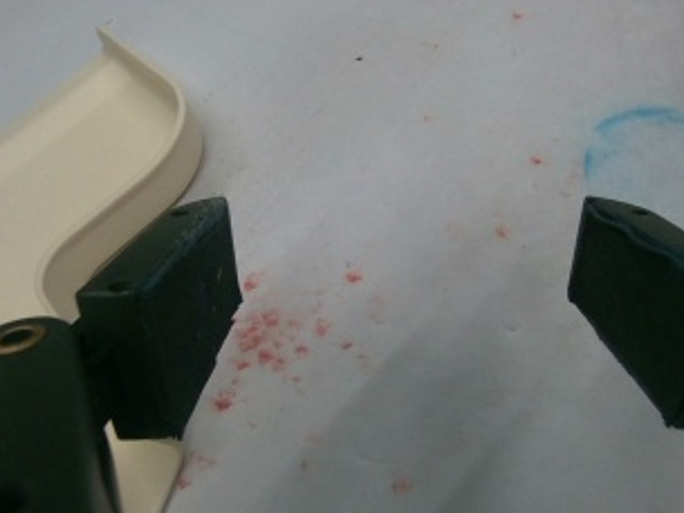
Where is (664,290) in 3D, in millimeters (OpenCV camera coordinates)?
(53, 6, 76)

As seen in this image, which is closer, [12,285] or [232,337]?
[232,337]

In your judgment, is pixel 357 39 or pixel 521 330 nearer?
pixel 521 330

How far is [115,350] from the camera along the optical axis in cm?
7.6

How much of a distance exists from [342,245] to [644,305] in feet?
0.296

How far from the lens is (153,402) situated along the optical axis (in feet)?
0.254

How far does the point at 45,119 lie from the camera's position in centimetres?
21.6

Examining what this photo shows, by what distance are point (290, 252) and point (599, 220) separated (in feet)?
0.306

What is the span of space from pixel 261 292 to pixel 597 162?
0.112 m

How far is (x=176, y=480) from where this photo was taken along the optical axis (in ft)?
0.428

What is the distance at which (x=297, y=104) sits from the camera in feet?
0.619

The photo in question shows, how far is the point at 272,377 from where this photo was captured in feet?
0.452

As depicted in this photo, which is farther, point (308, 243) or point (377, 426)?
point (308, 243)

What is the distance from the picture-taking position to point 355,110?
180 mm

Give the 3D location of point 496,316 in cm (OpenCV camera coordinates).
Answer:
(4.2, 1.7, 13.0)

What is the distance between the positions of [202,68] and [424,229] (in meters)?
0.129

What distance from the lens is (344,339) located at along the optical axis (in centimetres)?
13.8

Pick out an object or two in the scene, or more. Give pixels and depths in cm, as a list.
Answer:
- dustpan (14, 216): 19.3 cm
